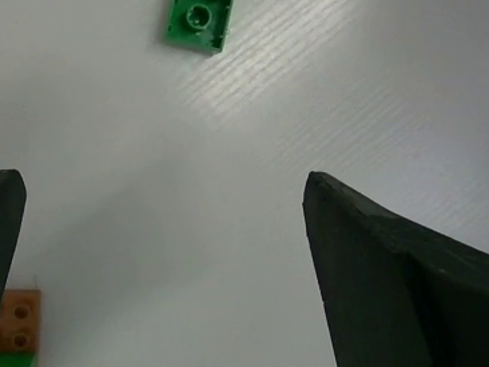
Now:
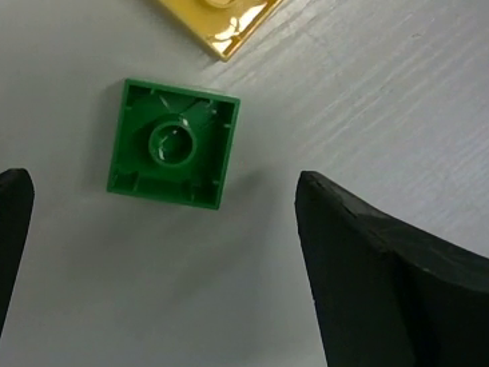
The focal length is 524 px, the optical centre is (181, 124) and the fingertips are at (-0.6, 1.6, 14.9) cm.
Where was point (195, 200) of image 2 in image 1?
[210, 45]
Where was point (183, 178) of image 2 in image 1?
[204, 36]
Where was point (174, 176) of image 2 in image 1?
[199, 34]
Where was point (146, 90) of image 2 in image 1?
out of view
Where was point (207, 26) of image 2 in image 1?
out of view
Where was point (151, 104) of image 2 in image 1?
out of view
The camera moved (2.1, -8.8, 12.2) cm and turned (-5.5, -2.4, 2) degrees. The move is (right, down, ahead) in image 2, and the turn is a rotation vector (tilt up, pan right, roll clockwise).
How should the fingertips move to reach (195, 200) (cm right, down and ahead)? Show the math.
Same point in image 1: (210, 45)
Lens distortion: small
With the camera's turn undone = (210, 45) rotated by (5.5, 2.4, -2) degrees = (229, -9)
Shift in y = -9 − 200 = -209 px
Pixels from centre = -9 − 124 = -133 px
Depth = (focal length × move down − pixels from centre × move ahead) ÷ shift = (524 × (-8.8) − (-133) × 12.2) ÷ (-209) = (-4611.2 − (-1622.6)) ÷ (-209) = -2988.6 ÷ (-209) = 14.3 cm
Right of the camera = (x − centre x) × depth ÷ focal length = (195 − 181) × 14.3 ÷ 524 = 0.4 cm
Down from the camera = (y − centre y) × depth ÷ focal length = (200 − 124) × 14.3 ÷ 524 = 2.1 cm
Offset = (right, down, depth) − fingertips = (0.4, 2.1, 14.3) − (-0.6, 1.6, 14.9) = (1.0, 0.5, -0.6) cm
Is that point where the fingertips would close? yes
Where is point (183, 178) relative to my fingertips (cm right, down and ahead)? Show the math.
Same point in image 1: (204, 36)
Lens distortion: small
With the camera's turn undone = (204, 36) rotated by (5.5, 2.4, -2) degrees = (223, -18)
Shift in y = -18 − 178 = -196 px
Pixels from centre = -18 − 124 = -142 px
Depth = (focal length × move down − pixels from centre × move ahead) ÷ shift = (524 × (-8.8) − (-142) × 12.2) ÷ (-196) = (-4611.2 − (-1732.4)) ÷ (-196) = -2878.8 ÷ (-196) = 14.7 cm
Right of the camera = (x − centre x) × depth ÷ focal length = (183 − 181) × 14.7 ÷ 524 = 0.1 cm
Down from the camera = (y − centre y) × depth ÷ focal length = (178 − 124) × 14.7 ÷ 524 = 1.5 cm
Offset = (right, down, depth) − fingertips = (0.1, 1.5, 14.7) − (-0.6, 1.6, 14.9) = (0.7, -0.1, -0.2) cm
Is that point where the fingertips would close? yes
